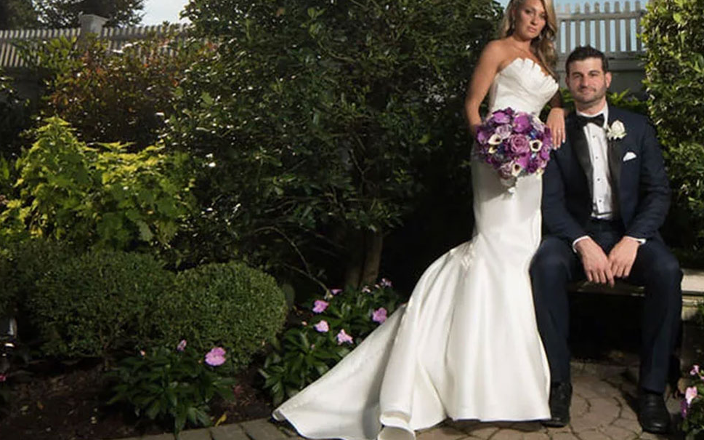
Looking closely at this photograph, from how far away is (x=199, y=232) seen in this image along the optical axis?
5.08m

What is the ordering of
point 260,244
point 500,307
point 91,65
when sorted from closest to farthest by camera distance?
point 500,307, point 260,244, point 91,65

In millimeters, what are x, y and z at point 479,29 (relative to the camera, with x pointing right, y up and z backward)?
(999, 1486, -4847)

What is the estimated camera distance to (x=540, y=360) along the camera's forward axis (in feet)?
11.5

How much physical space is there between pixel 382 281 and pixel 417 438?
76.0 inches

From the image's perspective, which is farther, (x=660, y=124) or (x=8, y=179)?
(x=8, y=179)

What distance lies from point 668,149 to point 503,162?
1.34 metres

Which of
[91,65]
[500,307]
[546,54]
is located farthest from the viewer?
[91,65]

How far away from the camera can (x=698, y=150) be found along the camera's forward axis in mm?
3946

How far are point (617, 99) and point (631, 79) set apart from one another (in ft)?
11.6

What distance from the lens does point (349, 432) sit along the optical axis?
11.3 feet

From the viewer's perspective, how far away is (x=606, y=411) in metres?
3.62

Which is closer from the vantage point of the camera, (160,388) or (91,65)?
(160,388)

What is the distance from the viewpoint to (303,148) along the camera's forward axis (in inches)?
179

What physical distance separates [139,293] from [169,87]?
4.83 meters

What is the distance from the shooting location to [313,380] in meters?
3.98

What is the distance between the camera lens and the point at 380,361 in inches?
149

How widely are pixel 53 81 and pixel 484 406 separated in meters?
9.65

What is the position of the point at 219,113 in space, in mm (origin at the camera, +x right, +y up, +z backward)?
(-939, 771, -4711)

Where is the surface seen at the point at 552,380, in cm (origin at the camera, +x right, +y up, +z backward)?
(112, -89, -356)

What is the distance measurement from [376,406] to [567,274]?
1.31 m

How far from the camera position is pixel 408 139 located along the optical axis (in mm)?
4634
